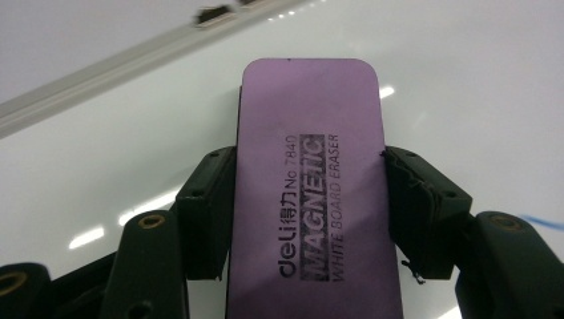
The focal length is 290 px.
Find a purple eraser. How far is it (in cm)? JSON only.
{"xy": [314, 265], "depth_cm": 7.8}
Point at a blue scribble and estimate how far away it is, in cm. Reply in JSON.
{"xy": [542, 222], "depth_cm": 11.7}
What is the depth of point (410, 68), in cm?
14.2
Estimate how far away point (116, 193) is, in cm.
12.6
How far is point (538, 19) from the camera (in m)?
0.150
